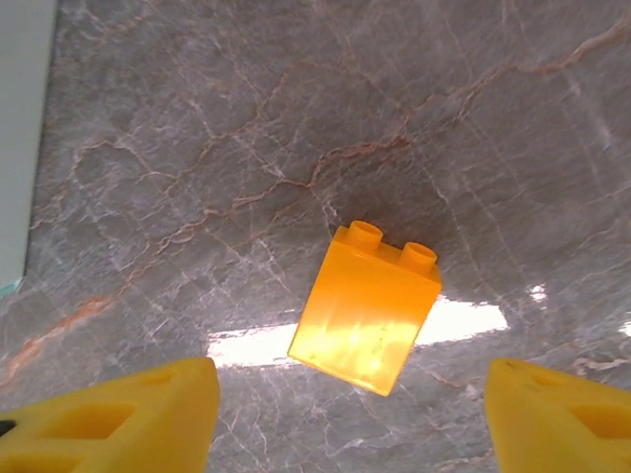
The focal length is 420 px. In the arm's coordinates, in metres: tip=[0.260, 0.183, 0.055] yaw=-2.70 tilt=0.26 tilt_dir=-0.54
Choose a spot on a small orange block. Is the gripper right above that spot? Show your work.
Small orange block: pixel (367, 308)
Going straight down, the gripper lands at: (363, 328)
Offset right in the image ≈ 0.001 m
Offset up in the image ≈ 0.006 m
Image right, in the arm's axes = (cos(yaw), sin(yaw)) = (cos(-2.70), sin(-2.70)) = (-0.904, -0.427)
Image up, in the arm's axes = (-sin(yaw), cos(yaw)) = (0.427, -0.904)
Move = offset right * image right + offset up * image up = 0.001 * (-0.904, -0.427) + 0.006 * (0.427, -0.904) = (0.002, -0.006) m
New position = tip + move = (0.260, 0.183) + (0.002, -0.006) = (0.262, 0.177) m
Distance to move = sqrt(0.002^2 + (-0.006)^2) = 0.006 m
Lined up (within 0.02 m)? 0.006 < 0.02, so yes
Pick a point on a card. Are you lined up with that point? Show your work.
Card: pixel (27, 104)
Going straight down, the gripper lands at: (363, 328)
Offset right in the image ≈ -0.104 m
Offset up in the image ≈ 0.060 m
Image right, in the arm's axes = (cos(yaw), sin(yaw)) = (cos(-2.70), sin(-2.70)) = (-0.904, -0.427)
Image up, in the arm's axes = (-sin(yaw), cos(yaw)) = (0.427, -0.904)
Move = offset right * image right + offset up * image up = -0.104 * (-0.904, -0.427) + 0.060 * (0.427, -0.904) = (0.120, -0.010) m
New position = tip + move = (0.260, 0.183) + (0.120, -0.010) = (0.380, 0.173) m
Distance to move = sqrt(0.120^2 + (-0.010)^2) = 0.120 m
Lined up (within 0.02 m)? 0.120 >= 0.02, so no
